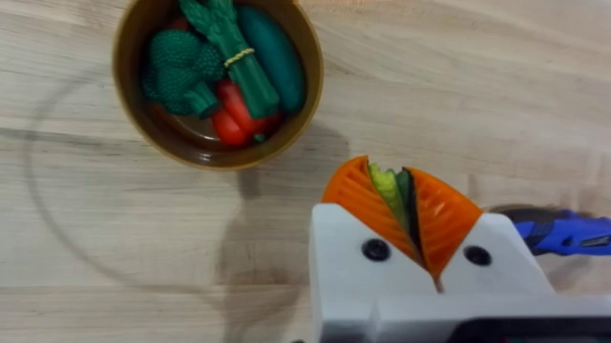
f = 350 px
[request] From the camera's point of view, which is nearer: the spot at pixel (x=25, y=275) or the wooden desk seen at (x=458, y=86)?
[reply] the spot at pixel (x=25, y=275)
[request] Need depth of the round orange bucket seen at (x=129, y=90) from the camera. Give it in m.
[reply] 0.244 m
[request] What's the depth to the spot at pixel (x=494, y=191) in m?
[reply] 0.429 m
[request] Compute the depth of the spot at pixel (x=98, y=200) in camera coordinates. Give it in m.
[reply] 0.315 m
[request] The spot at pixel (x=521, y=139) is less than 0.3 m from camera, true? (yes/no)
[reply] no
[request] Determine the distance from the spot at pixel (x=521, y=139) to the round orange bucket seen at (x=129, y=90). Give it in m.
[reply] 0.439 m
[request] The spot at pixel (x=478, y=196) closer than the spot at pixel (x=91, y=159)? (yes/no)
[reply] no
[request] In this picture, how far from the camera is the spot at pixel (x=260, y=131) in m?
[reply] 0.290 m
